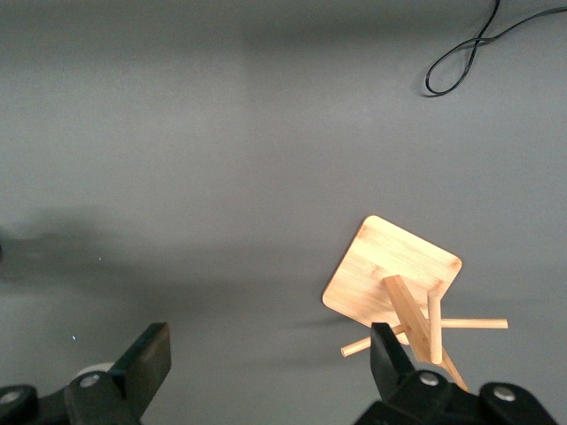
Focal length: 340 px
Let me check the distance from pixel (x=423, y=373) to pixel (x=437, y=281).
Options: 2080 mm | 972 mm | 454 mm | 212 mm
454 mm
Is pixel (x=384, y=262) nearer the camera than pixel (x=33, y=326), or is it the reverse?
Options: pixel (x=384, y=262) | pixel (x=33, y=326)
pixel (x=384, y=262)
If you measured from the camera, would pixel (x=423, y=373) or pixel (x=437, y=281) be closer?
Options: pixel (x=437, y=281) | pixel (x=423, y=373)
pixel (x=423, y=373)
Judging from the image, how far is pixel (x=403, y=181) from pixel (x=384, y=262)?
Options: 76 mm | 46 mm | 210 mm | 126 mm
126 mm
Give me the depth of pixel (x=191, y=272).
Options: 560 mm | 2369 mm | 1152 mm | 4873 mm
560 mm
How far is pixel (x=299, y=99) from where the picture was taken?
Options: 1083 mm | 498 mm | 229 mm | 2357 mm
498 mm
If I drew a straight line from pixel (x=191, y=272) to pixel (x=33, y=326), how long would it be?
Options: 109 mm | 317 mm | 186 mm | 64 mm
317 mm
